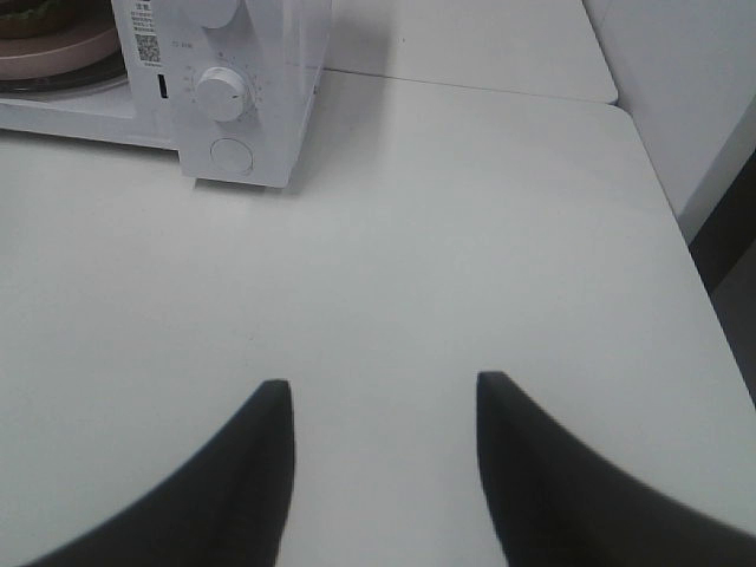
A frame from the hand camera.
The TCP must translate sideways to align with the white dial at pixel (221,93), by 0.107 m to the left.
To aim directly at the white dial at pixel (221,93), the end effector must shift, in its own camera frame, up.
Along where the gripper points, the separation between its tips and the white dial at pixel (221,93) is 0.350 m.
